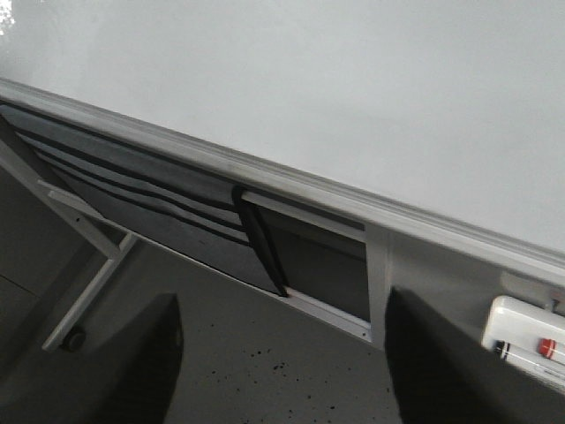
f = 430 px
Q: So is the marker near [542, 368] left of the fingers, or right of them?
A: right
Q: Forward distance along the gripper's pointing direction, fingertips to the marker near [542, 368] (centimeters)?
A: 17.2
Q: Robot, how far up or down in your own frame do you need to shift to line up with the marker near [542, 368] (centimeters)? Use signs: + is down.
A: 17.0
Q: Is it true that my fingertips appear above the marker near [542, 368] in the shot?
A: yes
